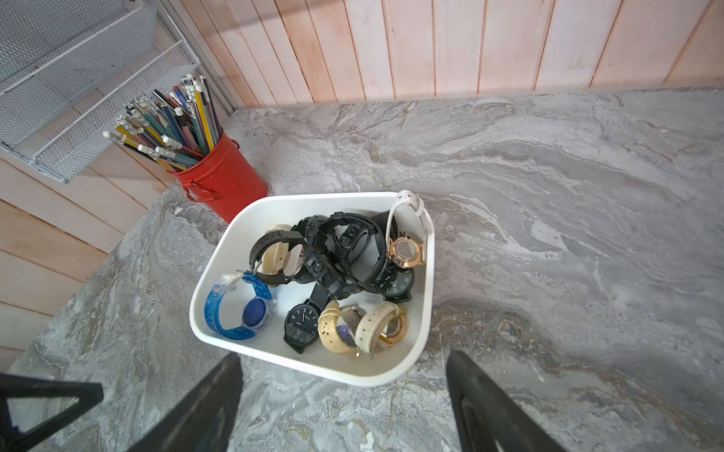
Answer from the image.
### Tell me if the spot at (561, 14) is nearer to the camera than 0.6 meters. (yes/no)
yes

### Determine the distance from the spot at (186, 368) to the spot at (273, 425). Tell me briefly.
Somewhere around 0.144 meters.

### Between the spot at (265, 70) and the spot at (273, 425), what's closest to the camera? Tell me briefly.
I'd say the spot at (273, 425).

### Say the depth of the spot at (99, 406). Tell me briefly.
It's about 0.323 meters away.

